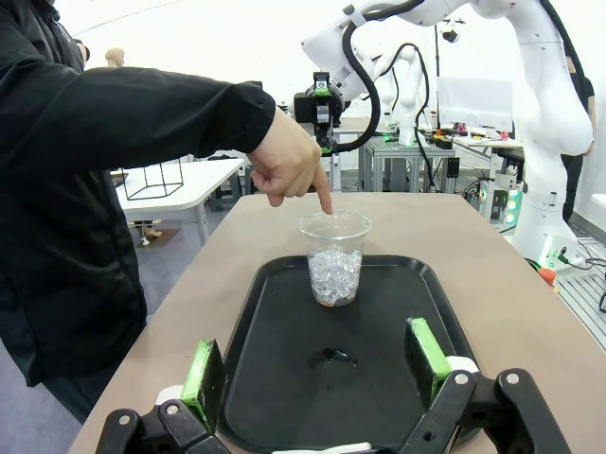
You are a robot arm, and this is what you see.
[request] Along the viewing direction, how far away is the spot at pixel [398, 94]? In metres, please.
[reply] 2.210 m
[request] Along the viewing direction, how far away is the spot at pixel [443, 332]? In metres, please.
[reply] 0.380 m
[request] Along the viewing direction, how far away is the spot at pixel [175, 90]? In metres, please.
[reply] 0.292 m
